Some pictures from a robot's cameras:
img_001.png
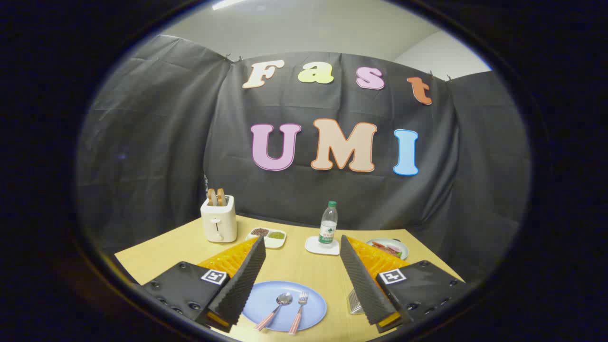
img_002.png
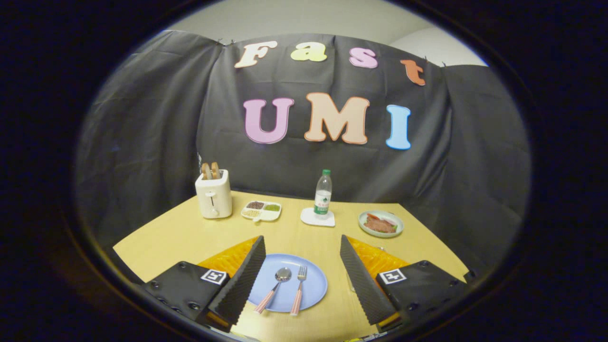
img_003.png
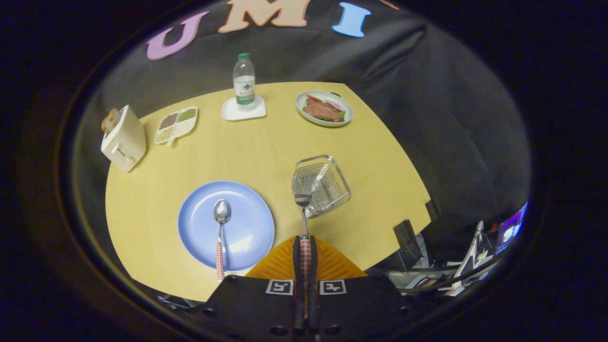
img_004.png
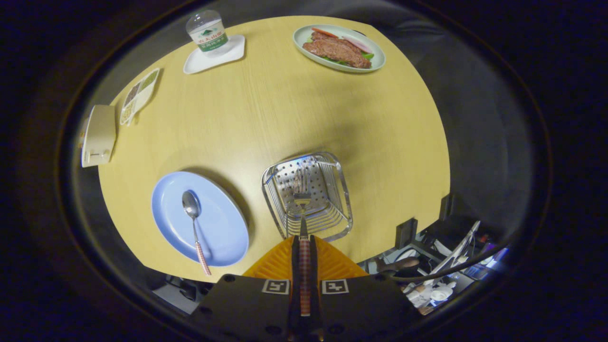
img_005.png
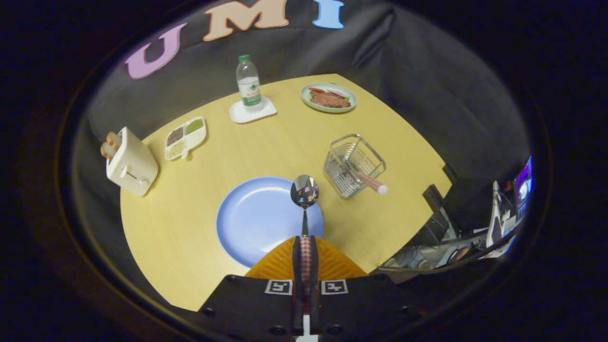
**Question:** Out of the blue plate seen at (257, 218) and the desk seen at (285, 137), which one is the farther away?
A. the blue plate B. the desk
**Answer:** B

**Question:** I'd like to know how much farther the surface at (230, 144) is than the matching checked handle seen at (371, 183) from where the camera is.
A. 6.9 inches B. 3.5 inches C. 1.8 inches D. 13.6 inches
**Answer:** A

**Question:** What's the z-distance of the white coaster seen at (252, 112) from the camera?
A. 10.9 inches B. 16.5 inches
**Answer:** B

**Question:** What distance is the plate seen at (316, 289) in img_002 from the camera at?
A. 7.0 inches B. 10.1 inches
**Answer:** B

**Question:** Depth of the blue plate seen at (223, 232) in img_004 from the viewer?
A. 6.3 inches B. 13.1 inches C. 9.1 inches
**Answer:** C

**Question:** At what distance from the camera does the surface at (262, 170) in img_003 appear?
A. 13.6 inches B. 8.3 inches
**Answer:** A

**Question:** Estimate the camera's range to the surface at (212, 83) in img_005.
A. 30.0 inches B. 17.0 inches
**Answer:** B

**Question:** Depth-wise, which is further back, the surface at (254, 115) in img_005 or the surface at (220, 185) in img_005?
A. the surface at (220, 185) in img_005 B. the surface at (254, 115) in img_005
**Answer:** B

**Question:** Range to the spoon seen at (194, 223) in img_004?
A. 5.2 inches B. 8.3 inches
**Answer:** B

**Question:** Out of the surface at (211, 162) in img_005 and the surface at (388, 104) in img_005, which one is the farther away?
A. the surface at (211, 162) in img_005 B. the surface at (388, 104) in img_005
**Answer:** B

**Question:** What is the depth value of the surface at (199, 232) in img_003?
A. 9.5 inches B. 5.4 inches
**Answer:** A

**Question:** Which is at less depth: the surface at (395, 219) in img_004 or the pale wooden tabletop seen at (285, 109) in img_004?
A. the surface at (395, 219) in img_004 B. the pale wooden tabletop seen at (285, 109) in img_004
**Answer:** B

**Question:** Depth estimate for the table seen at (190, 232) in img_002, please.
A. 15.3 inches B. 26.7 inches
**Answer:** A

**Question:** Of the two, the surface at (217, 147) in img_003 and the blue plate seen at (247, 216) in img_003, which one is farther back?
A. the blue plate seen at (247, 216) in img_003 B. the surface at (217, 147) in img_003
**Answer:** B

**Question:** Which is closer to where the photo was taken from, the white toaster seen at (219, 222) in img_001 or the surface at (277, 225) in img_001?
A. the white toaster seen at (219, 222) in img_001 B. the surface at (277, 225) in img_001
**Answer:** A

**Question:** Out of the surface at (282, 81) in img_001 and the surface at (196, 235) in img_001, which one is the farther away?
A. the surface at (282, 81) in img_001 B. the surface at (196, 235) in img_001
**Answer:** A

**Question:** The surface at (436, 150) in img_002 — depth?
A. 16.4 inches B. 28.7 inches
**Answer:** B

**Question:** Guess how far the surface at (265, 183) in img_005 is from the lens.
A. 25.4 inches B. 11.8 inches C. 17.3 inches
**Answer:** B

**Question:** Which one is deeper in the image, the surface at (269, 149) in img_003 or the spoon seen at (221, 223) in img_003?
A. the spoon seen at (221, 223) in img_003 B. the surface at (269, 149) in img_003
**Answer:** B

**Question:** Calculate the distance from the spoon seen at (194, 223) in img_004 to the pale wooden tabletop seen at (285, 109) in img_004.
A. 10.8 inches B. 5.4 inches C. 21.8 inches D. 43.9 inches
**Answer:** A

